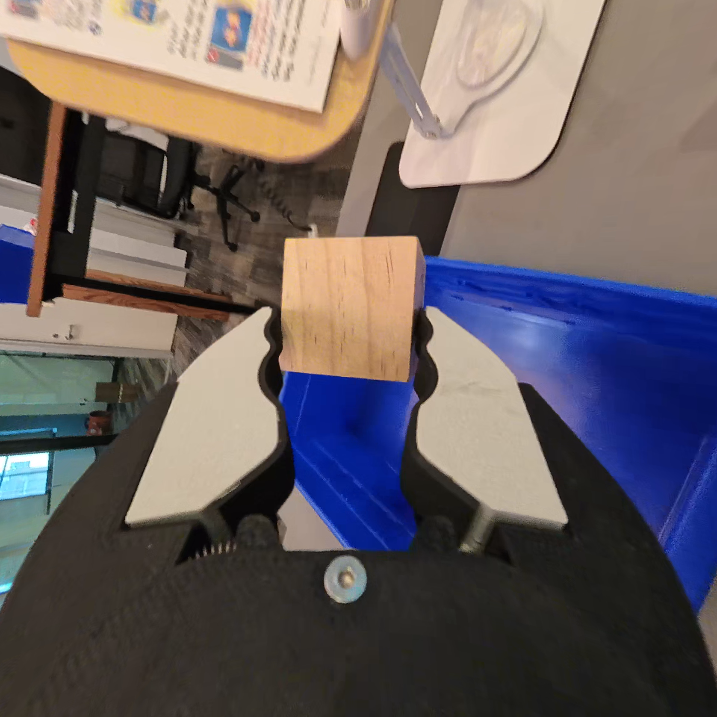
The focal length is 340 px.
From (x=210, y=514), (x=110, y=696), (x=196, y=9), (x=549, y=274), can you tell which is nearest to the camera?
(x=110, y=696)

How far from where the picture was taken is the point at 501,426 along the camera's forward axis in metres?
0.079

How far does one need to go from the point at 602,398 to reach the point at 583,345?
3.7 centimetres

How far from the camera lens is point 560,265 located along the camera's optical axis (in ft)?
0.841

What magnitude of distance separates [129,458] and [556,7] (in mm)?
405

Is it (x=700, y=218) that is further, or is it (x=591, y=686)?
(x=700, y=218)

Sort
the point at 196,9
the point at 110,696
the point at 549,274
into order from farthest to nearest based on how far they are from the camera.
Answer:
the point at 196,9 > the point at 549,274 > the point at 110,696

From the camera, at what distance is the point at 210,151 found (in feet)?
10.852

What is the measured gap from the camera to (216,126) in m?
0.198

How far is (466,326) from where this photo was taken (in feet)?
1.009

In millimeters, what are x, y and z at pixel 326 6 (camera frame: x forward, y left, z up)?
(177, 18, 193)

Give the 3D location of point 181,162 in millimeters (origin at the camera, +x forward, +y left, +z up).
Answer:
(2024, 1098, 1216)

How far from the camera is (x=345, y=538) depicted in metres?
0.264

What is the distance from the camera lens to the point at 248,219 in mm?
2464

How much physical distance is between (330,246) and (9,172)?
1.570m

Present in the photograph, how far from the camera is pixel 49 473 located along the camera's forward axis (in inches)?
194.97

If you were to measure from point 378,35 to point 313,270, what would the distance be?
163mm

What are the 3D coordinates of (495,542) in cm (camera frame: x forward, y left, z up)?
(6.3, -2.4, -3.2)

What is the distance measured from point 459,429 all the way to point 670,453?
0.681 feet

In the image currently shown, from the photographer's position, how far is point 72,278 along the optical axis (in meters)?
1.311

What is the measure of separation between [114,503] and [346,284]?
0.090 m

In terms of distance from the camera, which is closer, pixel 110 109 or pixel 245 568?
pixel 245 568

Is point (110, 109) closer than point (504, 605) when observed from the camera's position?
No
